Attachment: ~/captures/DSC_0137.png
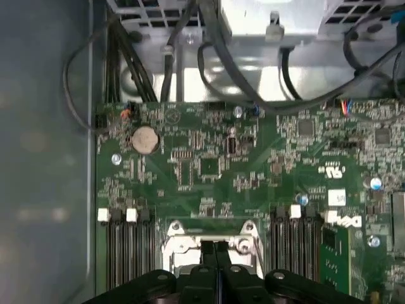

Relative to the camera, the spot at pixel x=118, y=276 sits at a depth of 19.0 cm.
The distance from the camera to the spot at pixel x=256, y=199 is 19.0 cm.
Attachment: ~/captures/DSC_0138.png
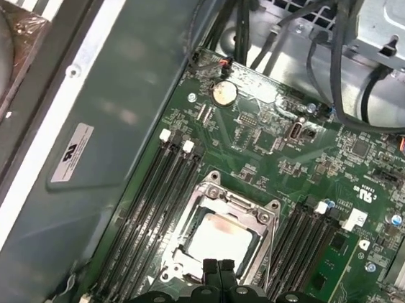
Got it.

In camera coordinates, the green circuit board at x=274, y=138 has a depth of 24.1 cm.
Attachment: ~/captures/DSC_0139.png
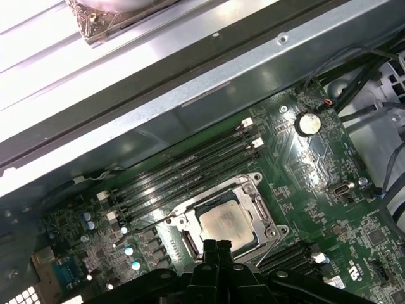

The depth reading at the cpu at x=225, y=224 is 23.0 cm.
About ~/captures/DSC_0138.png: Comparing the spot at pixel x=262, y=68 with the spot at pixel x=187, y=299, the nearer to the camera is the spot at pixel x=187, y=299.
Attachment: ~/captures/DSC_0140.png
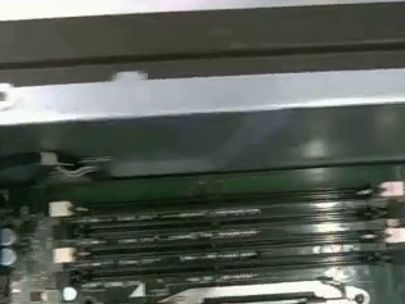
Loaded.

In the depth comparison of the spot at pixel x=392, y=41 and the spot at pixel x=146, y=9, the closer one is the spot at pixel x=392, y=41.
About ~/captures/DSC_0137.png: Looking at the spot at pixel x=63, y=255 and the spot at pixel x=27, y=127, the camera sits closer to the spot at pixel x=27, y=127.
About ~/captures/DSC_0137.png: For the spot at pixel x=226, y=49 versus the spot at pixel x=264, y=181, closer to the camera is the spot at pixel x=226, y=49.
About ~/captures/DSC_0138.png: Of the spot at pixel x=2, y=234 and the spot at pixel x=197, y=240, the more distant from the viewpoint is the spot at pixel x=197, y=240.
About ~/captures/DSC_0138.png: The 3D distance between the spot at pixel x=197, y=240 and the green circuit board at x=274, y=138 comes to 10.6 cm.
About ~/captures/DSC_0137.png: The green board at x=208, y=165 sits 19.2 cm from the camera.
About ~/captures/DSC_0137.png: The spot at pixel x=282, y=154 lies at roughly 19.1 cm from the camera.
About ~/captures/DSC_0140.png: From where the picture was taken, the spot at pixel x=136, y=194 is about 23.5 cm away.
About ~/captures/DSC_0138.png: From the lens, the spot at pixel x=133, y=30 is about 12.2 cm away.
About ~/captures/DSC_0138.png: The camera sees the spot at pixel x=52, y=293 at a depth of 20.2 cm.
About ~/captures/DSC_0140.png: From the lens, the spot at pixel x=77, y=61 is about 9.1 cm away.
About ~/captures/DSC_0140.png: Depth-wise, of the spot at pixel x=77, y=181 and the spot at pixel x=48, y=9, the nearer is the spot at pixel x=77, y=181.
